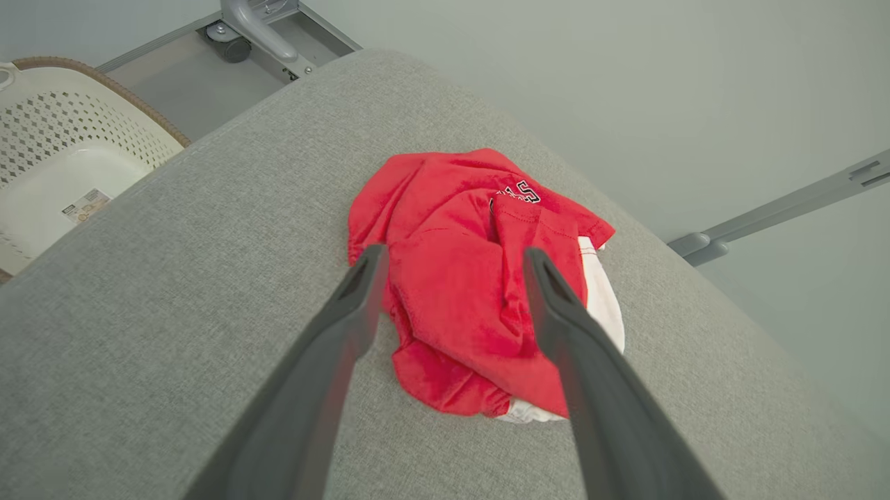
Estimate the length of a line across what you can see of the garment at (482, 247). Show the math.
Real size ≈ 18.4 cm
Opposite edges: (476, 150), (494, 417)
Size in the image = sqrt((494 - 476)^2 + (417 - 150)^2) = 268 px
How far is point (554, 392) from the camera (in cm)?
18.6
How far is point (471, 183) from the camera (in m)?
0.24
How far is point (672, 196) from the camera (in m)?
0.61
